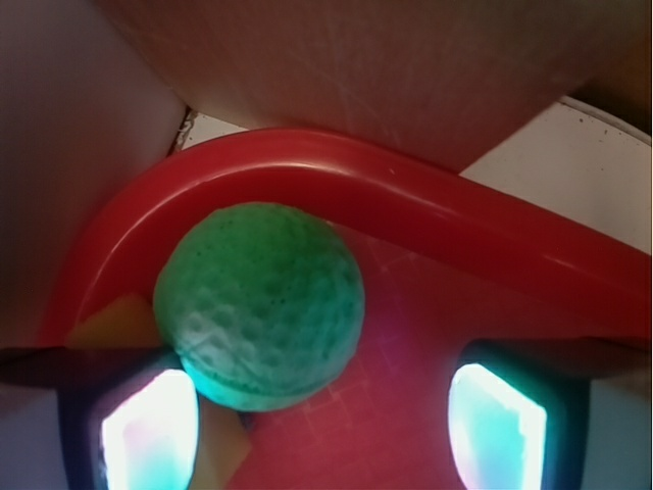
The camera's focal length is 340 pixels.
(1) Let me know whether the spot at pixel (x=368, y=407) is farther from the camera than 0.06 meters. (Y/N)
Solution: Y
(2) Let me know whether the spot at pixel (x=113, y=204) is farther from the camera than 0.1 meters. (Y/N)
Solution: N
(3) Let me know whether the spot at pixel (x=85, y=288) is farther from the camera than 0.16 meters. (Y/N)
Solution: N
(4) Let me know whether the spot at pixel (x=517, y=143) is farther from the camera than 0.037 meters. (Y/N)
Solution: Y
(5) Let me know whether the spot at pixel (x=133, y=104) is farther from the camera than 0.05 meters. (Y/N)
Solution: Y
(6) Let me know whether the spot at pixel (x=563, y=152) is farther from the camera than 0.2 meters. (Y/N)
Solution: N
